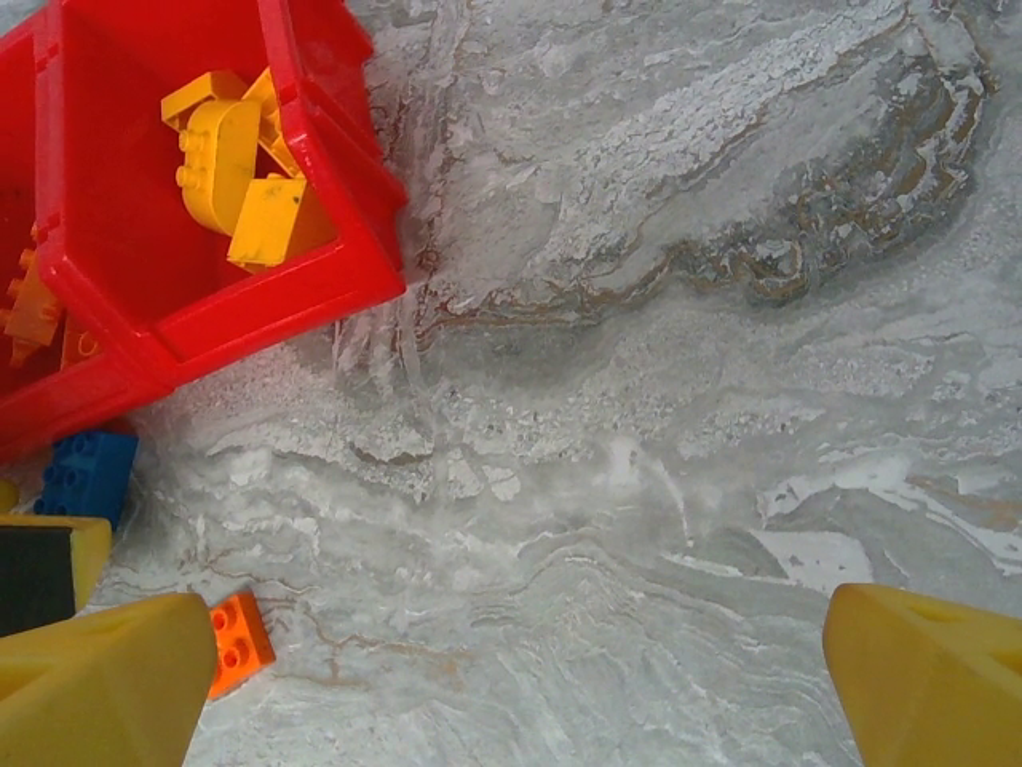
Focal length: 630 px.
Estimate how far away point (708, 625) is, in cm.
20.1
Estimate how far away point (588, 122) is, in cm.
25.6
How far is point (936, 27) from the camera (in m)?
0.213
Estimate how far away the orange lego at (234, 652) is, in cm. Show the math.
Real size ~ 3.1 cm
Endpoints: (218, 606), (244, 680)
Size in pixels = sqrt((244 - 218)**2 + (680 - 606)**2) = 78 px
Depth = focal length * real size / size in pixels = 630 * 3.1 / 78 = 25.0 cm
